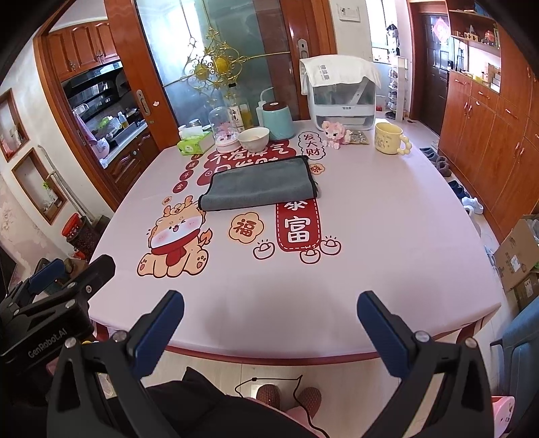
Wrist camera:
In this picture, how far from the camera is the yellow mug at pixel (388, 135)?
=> 50.4 cm
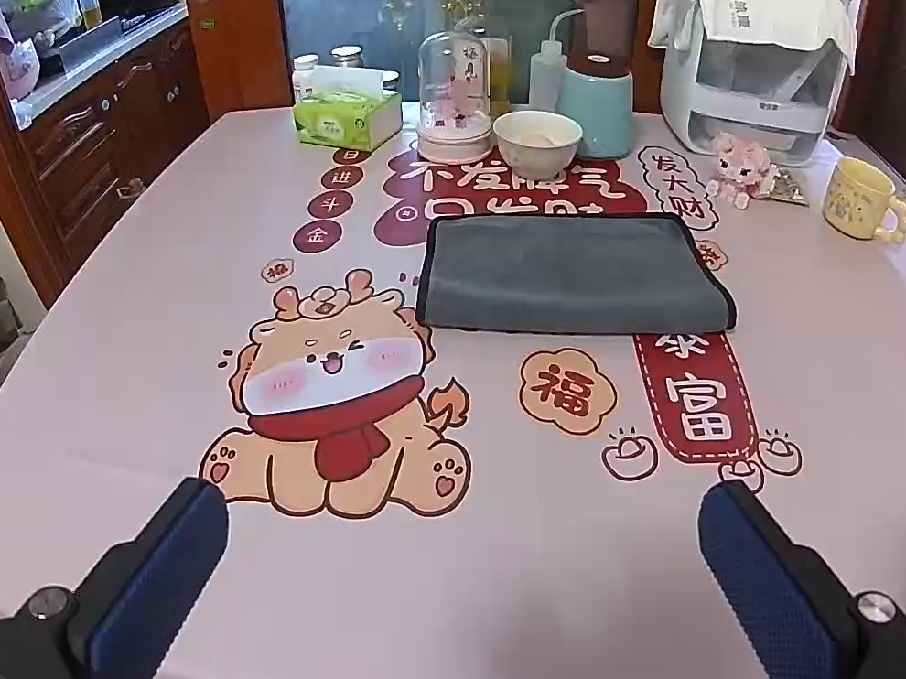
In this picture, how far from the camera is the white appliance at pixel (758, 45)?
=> 61.5 cm
